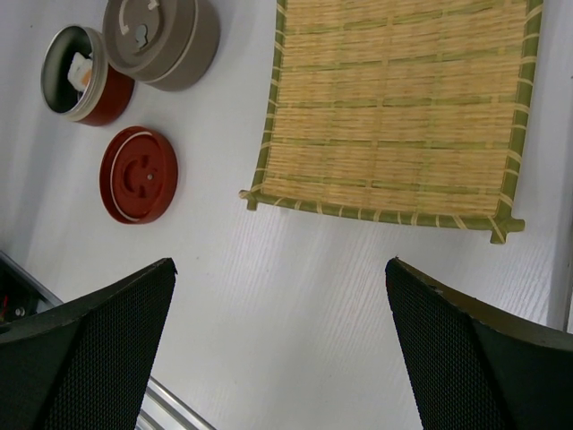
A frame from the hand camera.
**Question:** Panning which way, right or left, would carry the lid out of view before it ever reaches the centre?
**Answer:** right

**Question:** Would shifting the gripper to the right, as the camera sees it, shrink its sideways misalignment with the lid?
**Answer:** no

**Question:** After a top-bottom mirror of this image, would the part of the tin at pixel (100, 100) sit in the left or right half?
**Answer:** left

